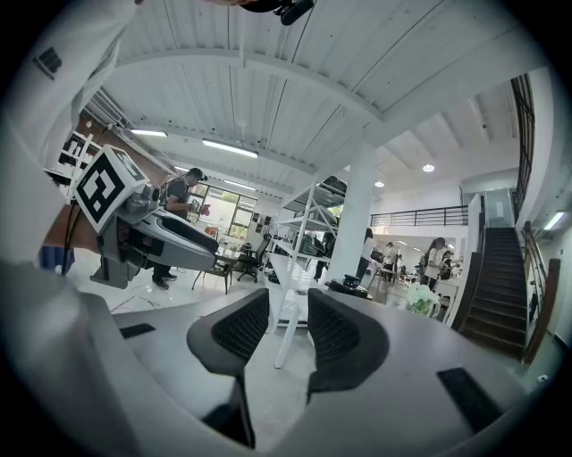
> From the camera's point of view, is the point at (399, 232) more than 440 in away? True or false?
false
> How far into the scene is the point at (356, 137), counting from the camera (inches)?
~66.9 in
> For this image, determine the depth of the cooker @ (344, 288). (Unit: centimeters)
~70.7 cm
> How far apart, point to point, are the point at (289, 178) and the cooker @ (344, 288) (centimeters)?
~391.8 cm
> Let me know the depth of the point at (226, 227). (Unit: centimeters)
~515.5 cm
